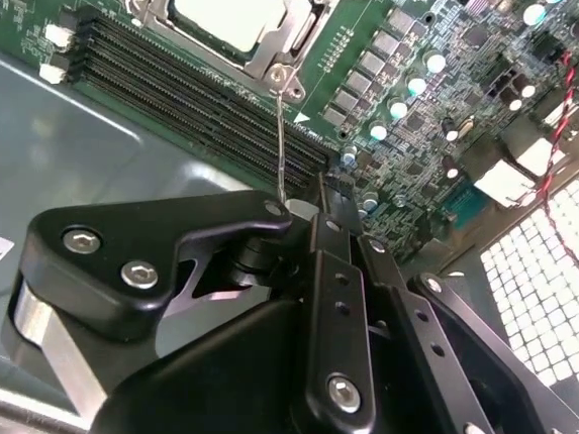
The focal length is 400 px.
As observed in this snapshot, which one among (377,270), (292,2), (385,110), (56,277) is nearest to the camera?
(56,277)

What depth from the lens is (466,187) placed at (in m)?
0.214

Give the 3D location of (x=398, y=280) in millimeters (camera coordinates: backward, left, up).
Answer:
(-113, -31, -18)

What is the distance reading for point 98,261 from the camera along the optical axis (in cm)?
7.2

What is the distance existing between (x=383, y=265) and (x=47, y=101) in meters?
0.188

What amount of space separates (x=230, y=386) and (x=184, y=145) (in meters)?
0.181

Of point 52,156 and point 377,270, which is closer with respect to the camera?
point 377,270

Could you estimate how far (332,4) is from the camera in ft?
0.552

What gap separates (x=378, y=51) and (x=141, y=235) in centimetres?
14.1

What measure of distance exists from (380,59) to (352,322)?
0.136 meters

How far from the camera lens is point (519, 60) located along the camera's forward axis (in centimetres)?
17.4

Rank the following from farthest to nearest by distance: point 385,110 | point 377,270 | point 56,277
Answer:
point 385,110, point 377,270, point 56,277

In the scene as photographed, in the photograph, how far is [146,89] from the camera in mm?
207

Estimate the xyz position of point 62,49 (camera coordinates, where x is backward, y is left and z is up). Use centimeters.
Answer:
(-18.8, 10.6, 7.8)

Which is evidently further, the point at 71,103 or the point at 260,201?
the point at 71,103

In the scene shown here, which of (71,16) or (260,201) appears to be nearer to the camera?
(260,201)

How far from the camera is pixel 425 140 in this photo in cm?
20.5

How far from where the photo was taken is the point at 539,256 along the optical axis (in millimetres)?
165

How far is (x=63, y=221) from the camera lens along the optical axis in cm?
7.6

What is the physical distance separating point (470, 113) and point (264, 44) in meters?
0.104

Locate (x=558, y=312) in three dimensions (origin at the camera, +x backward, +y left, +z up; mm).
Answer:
(-145, -100, -36)

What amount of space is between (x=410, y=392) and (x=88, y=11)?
202 mm

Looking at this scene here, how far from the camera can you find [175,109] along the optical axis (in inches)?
8.36
